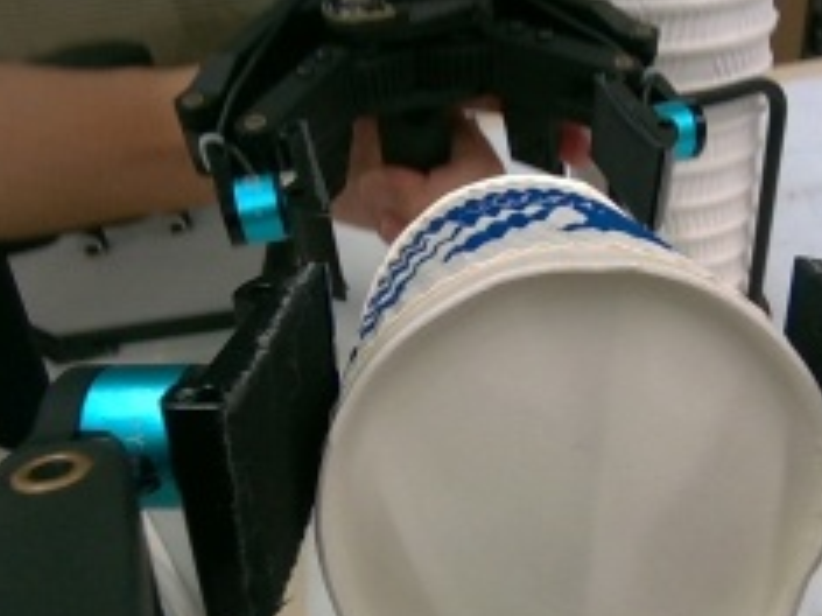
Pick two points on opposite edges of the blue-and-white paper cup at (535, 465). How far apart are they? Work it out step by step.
Physical span ≈ 5.7 cm
Edge pixels: (345, 385), (806, 580)
Span in pixels = √((806 - 345)² + (580 - 385)²) = 501 px
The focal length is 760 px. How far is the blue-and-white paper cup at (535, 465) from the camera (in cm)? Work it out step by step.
Depth = focal length · physical span / span in pixels = 760 · 5.7 / 501 = 8.6 cm
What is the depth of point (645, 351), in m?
0.077
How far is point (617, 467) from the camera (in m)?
0.081
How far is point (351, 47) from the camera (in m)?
0.208
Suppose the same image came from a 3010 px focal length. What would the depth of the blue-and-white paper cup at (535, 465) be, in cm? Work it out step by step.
Depth = focal length · physical span / span in pixels = 3010 · 5.7 / 501 = 34.2 cm
